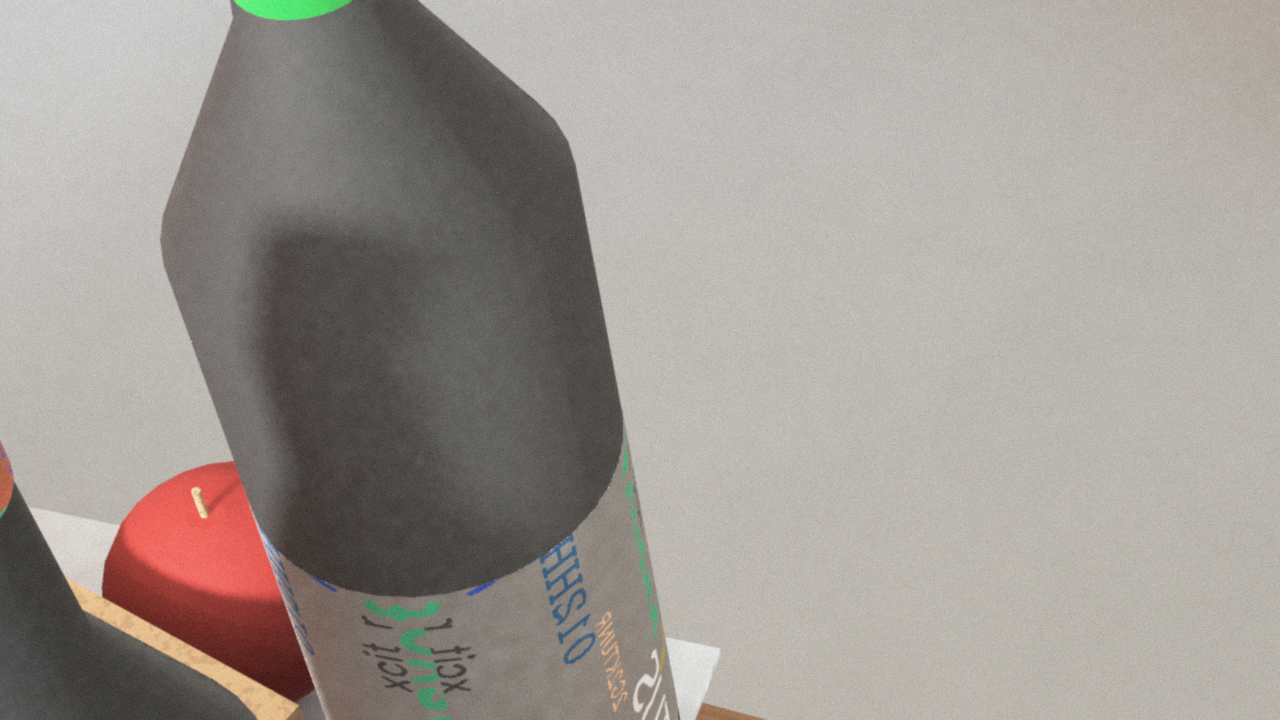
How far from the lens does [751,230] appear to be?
1.721 m

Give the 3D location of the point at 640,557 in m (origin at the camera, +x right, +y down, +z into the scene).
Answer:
(0.000, 0.047, 0.626)

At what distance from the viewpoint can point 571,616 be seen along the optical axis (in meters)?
0.601

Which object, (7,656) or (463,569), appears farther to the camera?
(463,569)

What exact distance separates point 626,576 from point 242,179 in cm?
15.2

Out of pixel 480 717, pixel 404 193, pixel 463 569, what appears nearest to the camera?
pixel 404 193

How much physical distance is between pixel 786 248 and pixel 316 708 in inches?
38.83

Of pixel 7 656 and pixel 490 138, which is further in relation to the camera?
pixel 490 138

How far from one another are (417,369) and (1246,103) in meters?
1.310

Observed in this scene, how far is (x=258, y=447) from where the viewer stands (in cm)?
55.6

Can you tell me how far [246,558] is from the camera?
711mm

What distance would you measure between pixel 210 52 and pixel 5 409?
0.348 metres

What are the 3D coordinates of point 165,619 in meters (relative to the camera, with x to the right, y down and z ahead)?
(-0.127, 0.070, 0.710)

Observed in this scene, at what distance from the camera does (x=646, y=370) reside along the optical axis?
1.649 metres

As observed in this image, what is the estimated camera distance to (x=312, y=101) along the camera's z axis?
0.504m

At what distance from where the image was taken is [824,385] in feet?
5.323

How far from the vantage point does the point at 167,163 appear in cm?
183.4

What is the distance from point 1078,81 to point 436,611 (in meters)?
1.269

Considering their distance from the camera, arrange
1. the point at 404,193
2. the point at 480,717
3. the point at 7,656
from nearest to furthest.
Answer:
the point at 7,656 < the point at 404,193 < the point at 480,717

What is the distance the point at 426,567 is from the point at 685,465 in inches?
40.36

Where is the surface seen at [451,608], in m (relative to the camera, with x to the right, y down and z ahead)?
(-0.041, 0.055, 0.581)

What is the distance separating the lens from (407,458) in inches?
21.40

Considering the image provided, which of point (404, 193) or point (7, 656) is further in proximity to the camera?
point (404, 193)
